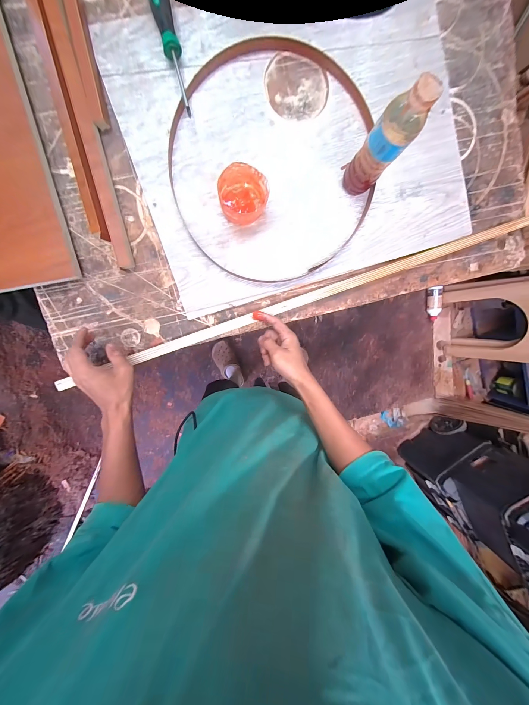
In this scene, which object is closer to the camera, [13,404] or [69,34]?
[69,34]

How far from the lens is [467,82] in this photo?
1.534 feet

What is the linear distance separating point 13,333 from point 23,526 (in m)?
0.92

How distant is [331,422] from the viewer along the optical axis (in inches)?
16.18

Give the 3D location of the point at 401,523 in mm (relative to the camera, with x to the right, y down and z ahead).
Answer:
(170, 213, 303)

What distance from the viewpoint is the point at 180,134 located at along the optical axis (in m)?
0.41

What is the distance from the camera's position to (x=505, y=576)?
4.699 ft

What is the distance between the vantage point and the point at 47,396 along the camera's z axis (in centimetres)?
121.9

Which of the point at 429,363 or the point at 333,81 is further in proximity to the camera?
the point at 429,363

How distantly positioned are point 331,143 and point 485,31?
36.5cm

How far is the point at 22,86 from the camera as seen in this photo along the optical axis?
1.246 feet

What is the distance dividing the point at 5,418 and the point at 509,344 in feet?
8.12

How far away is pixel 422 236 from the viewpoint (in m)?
0.49

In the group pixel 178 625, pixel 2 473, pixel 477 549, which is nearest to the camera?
pixel 178 625

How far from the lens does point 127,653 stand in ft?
0.52

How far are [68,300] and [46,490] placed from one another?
1.34 meters

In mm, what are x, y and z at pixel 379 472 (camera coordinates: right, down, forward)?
(172, 180, 366)

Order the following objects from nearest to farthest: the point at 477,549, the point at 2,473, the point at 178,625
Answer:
the point at 178,625
the point at 2,473
the point at 477,549

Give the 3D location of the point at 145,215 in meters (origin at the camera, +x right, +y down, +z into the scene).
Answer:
(-0.211, -0.244, 0.434)

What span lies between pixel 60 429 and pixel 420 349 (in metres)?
2.02

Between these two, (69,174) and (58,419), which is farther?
(58,419)

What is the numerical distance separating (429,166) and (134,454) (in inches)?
29.50

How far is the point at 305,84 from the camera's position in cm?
43.5
